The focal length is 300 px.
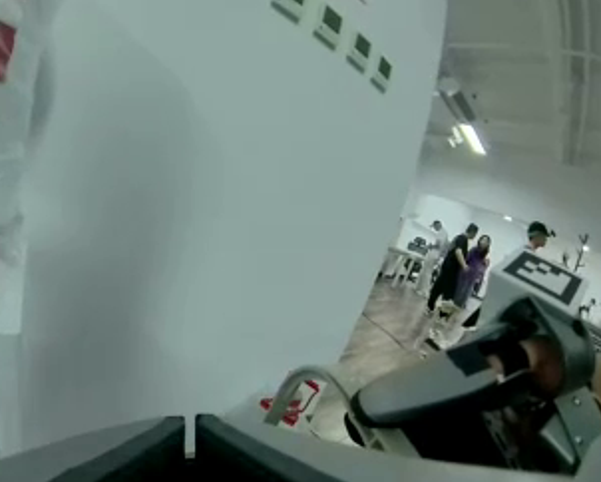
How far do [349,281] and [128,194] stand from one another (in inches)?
30.75

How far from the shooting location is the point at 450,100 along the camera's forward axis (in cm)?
346.0

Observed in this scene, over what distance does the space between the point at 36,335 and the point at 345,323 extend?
1001 millimetres

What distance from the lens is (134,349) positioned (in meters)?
0.53

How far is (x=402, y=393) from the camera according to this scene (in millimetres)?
152

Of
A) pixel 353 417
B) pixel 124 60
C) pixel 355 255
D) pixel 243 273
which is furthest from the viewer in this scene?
pixel 355 255

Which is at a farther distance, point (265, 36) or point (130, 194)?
point (265, 36)

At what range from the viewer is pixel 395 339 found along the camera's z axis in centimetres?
300.0

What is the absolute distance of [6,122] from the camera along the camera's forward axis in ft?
0.61

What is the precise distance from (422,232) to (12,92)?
19.514 ft

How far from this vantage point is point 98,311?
45.2cm

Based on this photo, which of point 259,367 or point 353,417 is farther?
point 259,367

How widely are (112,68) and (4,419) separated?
0.50m

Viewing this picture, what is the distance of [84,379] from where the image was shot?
459 mm

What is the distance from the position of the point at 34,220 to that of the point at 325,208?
673 mm

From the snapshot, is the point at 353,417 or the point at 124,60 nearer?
the point at 353,417

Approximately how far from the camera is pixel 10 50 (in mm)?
165

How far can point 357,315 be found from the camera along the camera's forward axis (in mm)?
1188

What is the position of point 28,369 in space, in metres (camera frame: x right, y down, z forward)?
(-0.489, 0.237, 0.369)

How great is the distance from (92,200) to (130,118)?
14.7 centimetres

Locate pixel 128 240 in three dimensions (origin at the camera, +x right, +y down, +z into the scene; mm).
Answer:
(-294, -8, 464)

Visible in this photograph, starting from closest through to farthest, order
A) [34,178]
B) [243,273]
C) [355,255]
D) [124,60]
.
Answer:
[34,178] → [124,60] → [243,273] → [355,255]

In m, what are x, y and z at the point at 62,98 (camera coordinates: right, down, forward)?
(-0.323, -0.225, 0.330)
